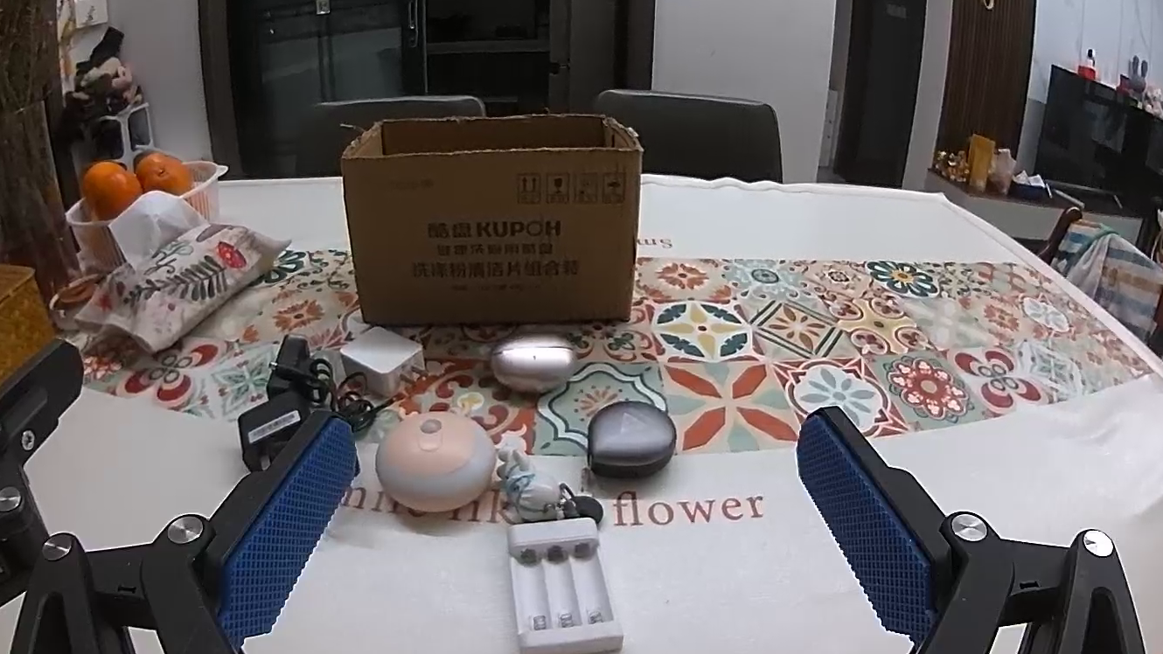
**Question:** Ignore everything else; how wide is the brown cardboard box located at (x=470, y=219)?
**Answer:** about 223 mm

**Question:** Tell me the distance from the viewpoint to the patterned table runner located at (x=738, y=349).
**Answer:** about 420 mm

**Question:** Distance, the brown cardboard box located at (x=470, y=219) to the patterned table runner located at (x=738, y=349)?
**Answer:** about 236 mm

